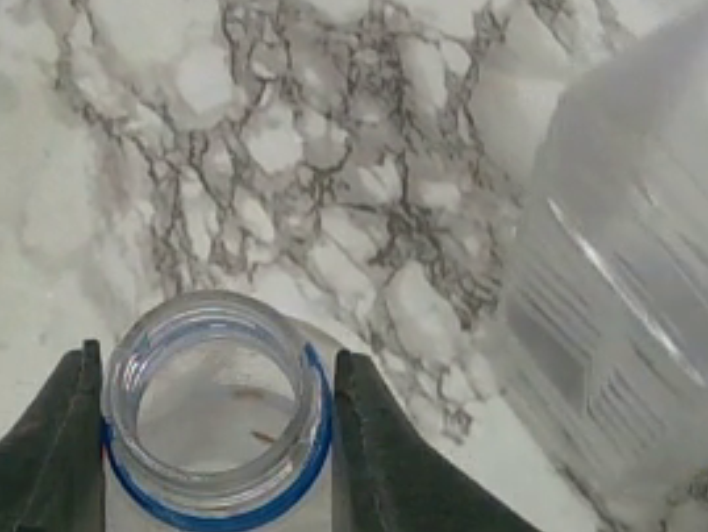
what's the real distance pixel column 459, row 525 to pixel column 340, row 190 325 mm
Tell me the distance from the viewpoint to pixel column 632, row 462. 291 mm
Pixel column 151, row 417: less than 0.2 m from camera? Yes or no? yes
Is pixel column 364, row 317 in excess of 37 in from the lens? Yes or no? no
